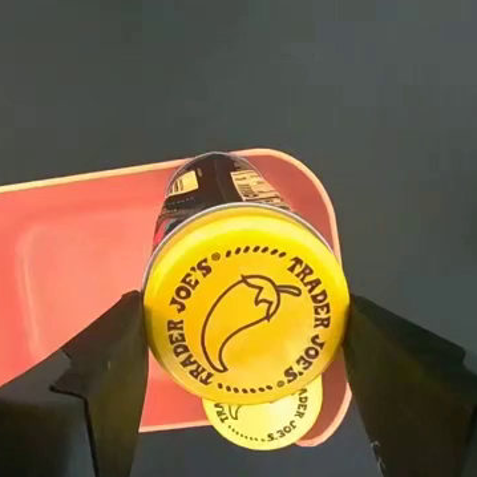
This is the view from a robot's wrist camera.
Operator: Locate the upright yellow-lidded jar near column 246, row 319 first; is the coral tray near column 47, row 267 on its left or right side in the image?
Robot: Left
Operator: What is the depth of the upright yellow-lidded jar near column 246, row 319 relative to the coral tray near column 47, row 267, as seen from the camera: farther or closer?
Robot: Closer
